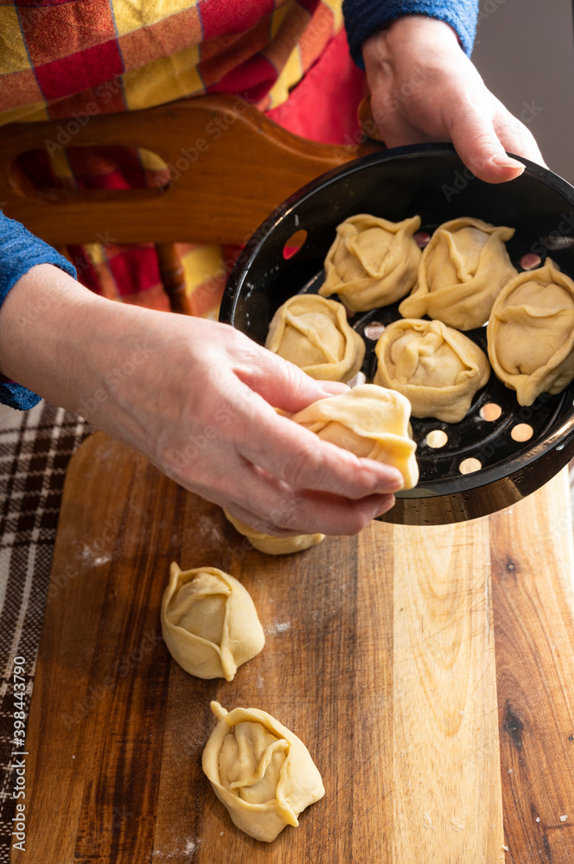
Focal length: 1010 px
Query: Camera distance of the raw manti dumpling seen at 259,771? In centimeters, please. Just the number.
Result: 46.3
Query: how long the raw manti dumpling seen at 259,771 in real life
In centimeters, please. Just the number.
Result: 6.8
